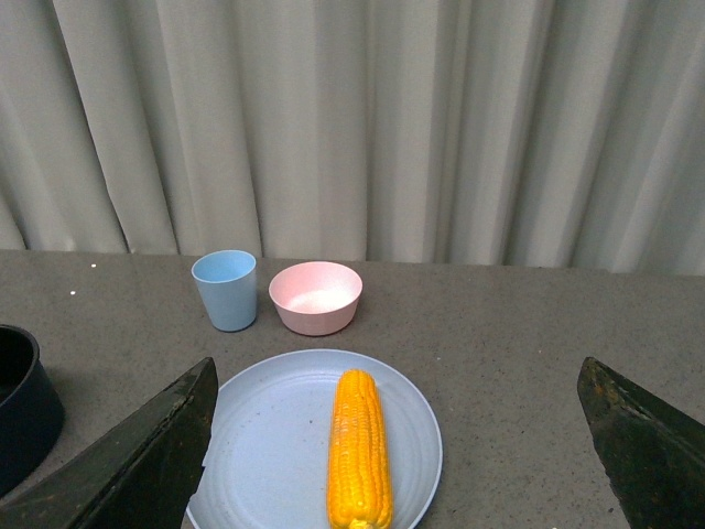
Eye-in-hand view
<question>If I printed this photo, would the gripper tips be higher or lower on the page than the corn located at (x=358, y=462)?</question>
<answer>higher</answer>
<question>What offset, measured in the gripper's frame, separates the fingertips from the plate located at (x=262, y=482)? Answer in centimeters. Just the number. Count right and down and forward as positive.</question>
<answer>[-8.5, 27.3, 15.5]</answer>
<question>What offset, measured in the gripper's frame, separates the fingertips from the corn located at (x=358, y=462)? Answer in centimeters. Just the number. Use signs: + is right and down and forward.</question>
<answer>[-0.4, 23.0, 14.3]</answer>
